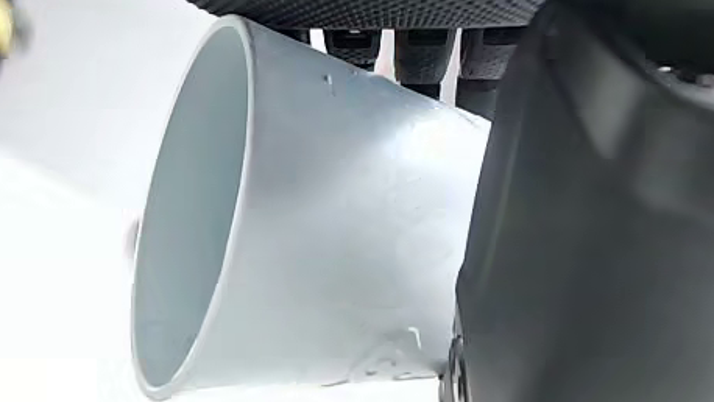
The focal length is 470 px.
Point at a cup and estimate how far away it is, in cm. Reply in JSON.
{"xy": [300, 257], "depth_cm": 7.6}
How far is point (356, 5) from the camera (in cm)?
7.1
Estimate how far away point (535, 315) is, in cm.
6.1
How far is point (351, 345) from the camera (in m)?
0.08
